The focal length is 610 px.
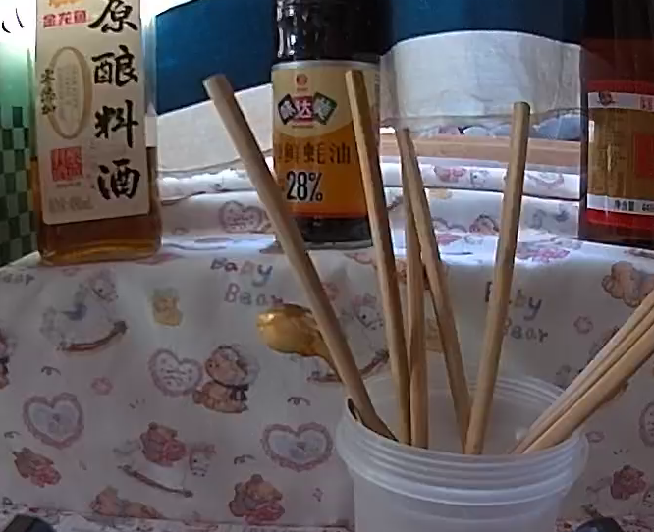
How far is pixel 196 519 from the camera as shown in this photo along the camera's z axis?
30.4 cm

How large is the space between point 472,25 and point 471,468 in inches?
7.72

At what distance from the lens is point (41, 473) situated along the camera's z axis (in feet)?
0.98

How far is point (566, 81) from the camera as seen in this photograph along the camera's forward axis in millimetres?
325

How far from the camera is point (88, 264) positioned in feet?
0.97

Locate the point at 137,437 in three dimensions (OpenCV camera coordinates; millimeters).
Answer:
(-99, 88, 293)

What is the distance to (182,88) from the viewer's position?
13.52 inches

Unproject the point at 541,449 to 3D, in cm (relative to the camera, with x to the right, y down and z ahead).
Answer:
(7.9, 6.5, 20.2)

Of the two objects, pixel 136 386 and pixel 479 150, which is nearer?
pixel 136 386

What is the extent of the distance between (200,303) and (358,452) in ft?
0.39

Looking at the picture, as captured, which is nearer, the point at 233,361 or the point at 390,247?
the point at 390,247

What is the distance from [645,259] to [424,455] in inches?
7.28

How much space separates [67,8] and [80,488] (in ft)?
0.86

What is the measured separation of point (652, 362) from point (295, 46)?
0.25 m

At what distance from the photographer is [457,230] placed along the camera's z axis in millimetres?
376

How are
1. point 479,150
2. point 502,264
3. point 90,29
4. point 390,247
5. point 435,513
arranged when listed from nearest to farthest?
1. point 435,513
2. point 502,264
3. point 390,247
4. point 90,29
5. point 479,150

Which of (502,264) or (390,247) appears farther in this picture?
(390,247)

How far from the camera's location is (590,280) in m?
0.28

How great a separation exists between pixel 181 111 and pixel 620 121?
0.835 ft

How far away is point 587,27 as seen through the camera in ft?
1.04

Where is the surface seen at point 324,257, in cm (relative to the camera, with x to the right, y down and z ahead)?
(-0.1, -0.4, 28.8)

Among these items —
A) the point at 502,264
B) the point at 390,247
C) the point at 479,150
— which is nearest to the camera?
the point at 502,264

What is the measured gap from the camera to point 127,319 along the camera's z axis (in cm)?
28.7
